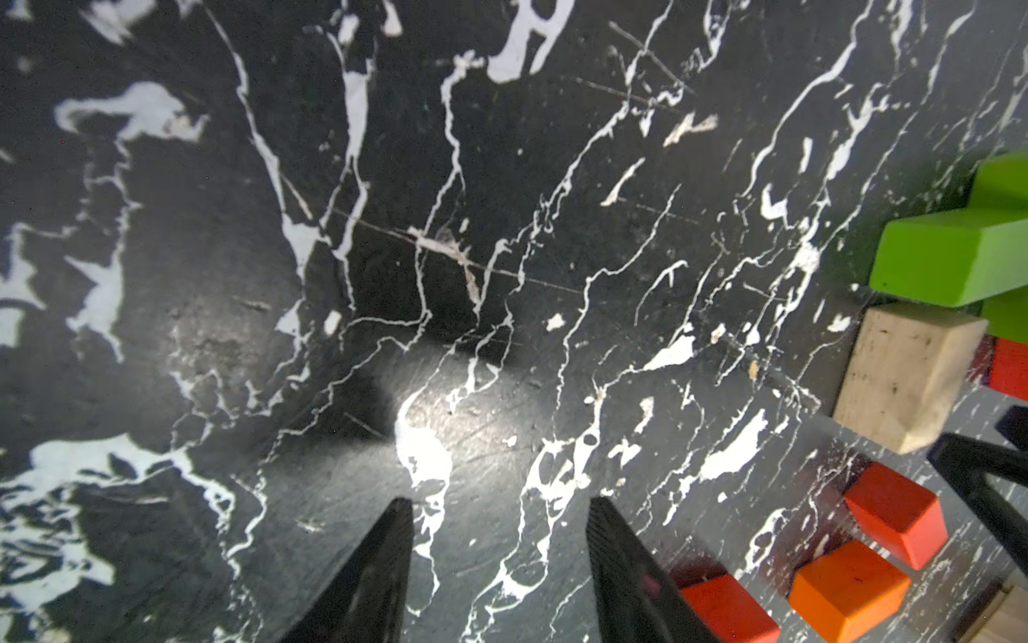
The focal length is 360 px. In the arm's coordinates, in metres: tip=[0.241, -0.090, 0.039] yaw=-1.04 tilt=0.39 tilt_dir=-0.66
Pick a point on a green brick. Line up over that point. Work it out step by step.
Green brick: pixel (929, 275)
Spot straight below the gripper: (473, 448)
Error right in the picture ≈ 0.189 m
Error up in the picture ≈ 0.044 m
Picture right, in the arm's axes = (cos(yaw), sin(yaw)) = (cos(-1.04), sin(-1.04)) = (0.506, -0.862)
Picture up, in the arm's axes = (-sin(yaw), cos(yaw)) = (0.862, 0.506)
Move = error right · picture right + error up · picture up = 0.189 · (0.506, -0.862) + 0.044 · (0.862, 0.506) = (0.134, -0.141) m
Target = tip + move = (0.241, -0.090) + (0.134, -0.141) = (0.375, -0.231) m
Distance to move = √(0.134² + (-0.141)²) = 0.195 m
Lined up already (within 0.02 m)? 0.195 ≥ 0.02, so no
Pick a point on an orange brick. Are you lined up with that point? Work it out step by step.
Orange brick: pixel (851, 588)
Spot straight below the gripper: (473, 448)
Error right in the picture ≈ 0.229 m
Error up in the picture ≈ -0.143 m
Picture right, in the arm's axes = (cos(yaw), sin(yaw)) = (cos(-1.04), sin(-1.04)) = (0.506, -0.862)
Picture up, in the arm's axes = (-sin(yaw), cos(yaw)) = (0.862, 0.506)
Move = error right · picture right + error up · picture up = 0.229 · (0.506, -0.862) + (-0.143) · (0.862, 0.506) = (-0.007, -0.270) m
Target = tip + move = (0.241, -0.090) + (-0.007, -0.270) = (0.234, -0.360) m
Distance to move = √((-0.007)² + (-0.270)²) = 0.270 m
Lined up (within 0.02 m)? 0.270 ≥ 0.02, so no
